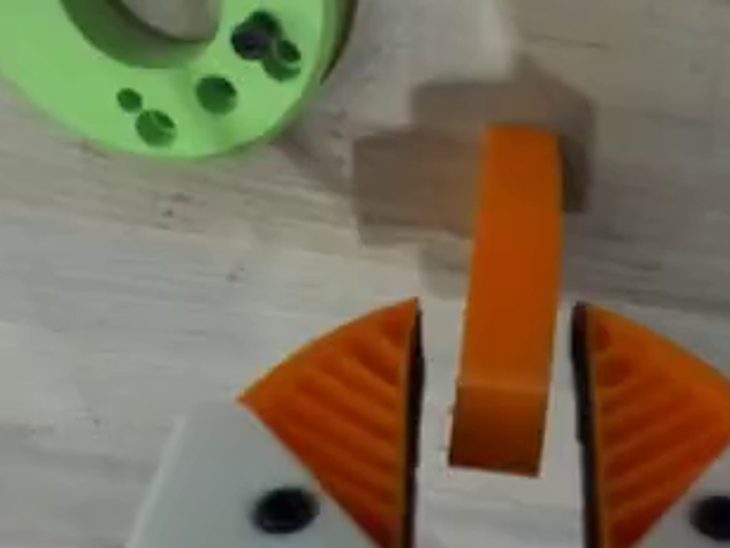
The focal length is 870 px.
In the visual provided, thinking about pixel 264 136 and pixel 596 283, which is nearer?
pixel 264 136

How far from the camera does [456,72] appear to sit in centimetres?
22.3

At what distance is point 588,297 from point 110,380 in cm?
16.2

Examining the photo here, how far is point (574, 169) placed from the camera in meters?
0.231

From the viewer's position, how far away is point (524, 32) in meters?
0.213

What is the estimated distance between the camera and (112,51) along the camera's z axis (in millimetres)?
217

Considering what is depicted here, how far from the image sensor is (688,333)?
25.5 cm

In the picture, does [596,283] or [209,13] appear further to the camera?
[596,283]

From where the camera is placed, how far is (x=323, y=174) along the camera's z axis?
0.246 metres

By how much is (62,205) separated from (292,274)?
68 millimetres

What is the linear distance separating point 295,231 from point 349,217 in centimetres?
1.7

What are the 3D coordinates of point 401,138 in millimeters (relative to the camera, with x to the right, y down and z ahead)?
(10, -37, 236)

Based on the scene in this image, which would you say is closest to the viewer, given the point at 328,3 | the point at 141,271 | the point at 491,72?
the point at 328,3

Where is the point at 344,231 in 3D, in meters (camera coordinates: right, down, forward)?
(-0.005, -0.012, 0.255)

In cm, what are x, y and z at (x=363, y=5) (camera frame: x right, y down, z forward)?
(0.0, -6.6, 21.7)

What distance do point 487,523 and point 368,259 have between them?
11.9 cm

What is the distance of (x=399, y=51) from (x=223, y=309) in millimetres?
103

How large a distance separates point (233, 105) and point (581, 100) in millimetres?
88

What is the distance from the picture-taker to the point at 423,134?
0.767 feet

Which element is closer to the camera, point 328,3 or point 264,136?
point 328,3

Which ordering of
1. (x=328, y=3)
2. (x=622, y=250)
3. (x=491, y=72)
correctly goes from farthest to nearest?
1. (x=622, y=250)
2. (x=491, y=72)
3. (x=328, y=3)

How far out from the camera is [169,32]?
0.228 metres

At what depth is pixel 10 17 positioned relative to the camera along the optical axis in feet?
0.702
